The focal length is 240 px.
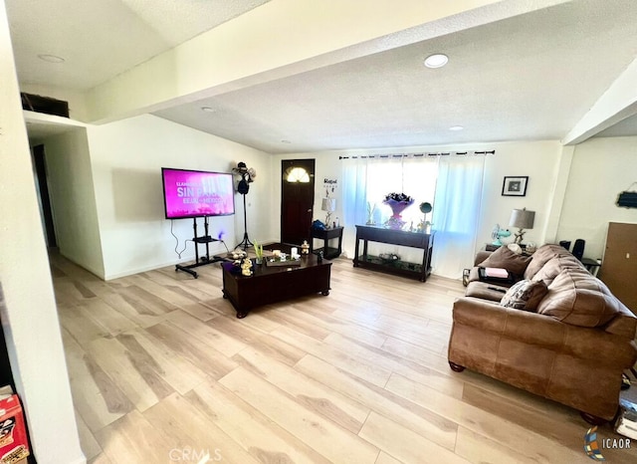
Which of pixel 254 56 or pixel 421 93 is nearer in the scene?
pixel 254 56

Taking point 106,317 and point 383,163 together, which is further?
point 383,163

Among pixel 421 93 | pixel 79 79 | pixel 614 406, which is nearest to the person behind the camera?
pixel 614 406

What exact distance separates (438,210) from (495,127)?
146 cm

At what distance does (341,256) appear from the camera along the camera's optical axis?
516 cm

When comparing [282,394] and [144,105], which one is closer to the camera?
[282,394]

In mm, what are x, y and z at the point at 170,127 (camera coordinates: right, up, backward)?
(-2406, 1693, -3932)

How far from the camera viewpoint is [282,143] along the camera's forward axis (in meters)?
4.74

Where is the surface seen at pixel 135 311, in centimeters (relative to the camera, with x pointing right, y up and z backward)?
(-204, -88, -269)

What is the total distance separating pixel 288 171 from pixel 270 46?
4.42 meters

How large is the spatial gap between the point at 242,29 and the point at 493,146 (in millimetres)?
3740

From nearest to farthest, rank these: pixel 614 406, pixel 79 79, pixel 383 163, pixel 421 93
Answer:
pixel 614 406 < pixel 421 93 < pixel 79 79 < pixel 383 163

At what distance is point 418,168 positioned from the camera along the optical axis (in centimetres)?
417

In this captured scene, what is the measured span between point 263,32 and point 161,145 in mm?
3286

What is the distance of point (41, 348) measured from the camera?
1.03 metres

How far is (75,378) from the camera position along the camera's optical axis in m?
1.75

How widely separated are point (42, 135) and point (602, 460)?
705 centimetres

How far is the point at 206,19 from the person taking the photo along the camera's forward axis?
1.56 meters

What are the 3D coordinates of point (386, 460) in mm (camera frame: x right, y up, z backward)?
(365, -1222, -1292)

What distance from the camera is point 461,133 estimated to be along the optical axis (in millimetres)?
3270

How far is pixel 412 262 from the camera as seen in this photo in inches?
172

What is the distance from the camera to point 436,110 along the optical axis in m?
2.51

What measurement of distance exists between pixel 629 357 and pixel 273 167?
591cm
